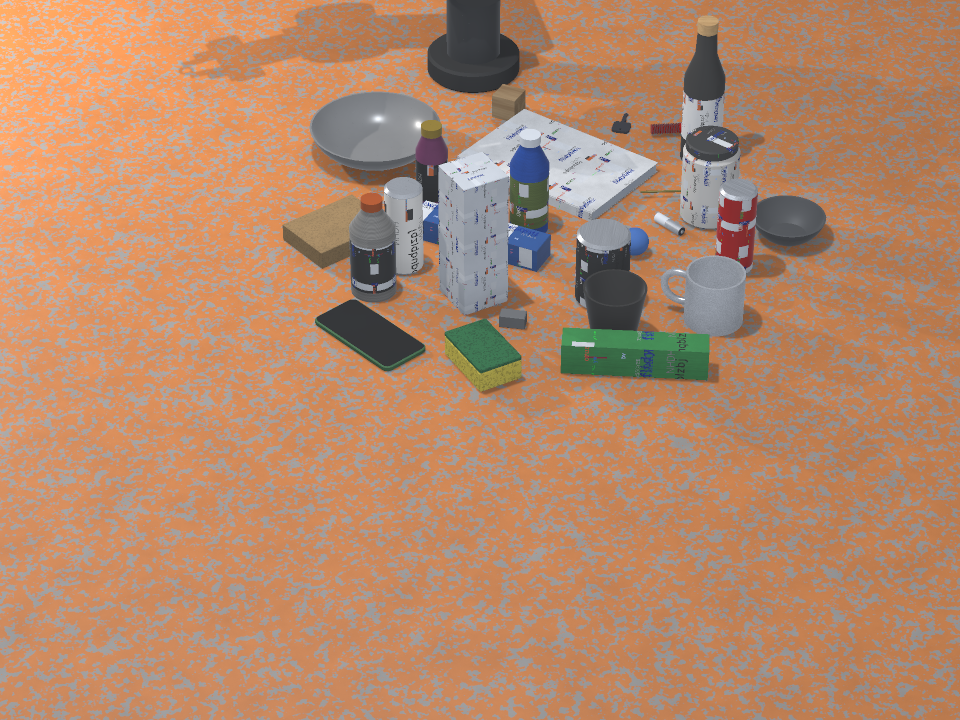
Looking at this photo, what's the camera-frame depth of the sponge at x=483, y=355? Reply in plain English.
Approximately 3.61m.
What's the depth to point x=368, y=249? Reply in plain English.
The depth is 3.72m.
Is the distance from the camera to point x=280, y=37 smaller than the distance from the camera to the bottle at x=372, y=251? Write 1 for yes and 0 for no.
0
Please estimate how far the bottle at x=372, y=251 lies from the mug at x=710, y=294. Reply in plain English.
Estimated: 0.46m.
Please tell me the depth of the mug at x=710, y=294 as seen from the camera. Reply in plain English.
The camera is 3.67m from the mug at x=710, y=294.
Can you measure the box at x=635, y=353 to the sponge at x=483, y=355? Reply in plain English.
~0.20m
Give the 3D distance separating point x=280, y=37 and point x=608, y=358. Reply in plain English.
Approximately 1.01m.
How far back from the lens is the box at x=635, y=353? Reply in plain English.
Estimated at 3.61m.
